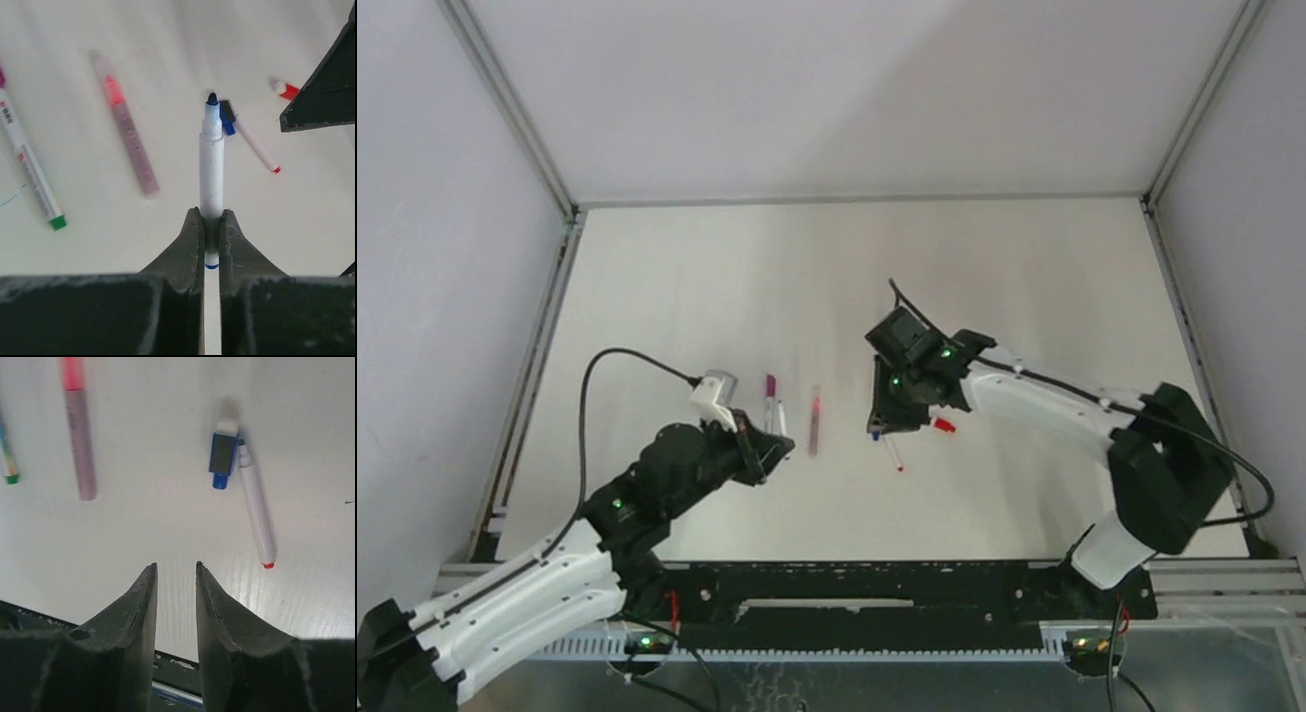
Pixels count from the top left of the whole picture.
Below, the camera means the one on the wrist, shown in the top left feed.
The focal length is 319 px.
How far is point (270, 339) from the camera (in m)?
0.03
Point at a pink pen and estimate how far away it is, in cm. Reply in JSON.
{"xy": [127, 133], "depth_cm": 25.0}
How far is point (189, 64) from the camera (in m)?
0.30
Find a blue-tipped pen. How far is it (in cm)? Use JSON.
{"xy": [211, 151], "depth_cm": 10.9}
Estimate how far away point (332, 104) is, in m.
0.21
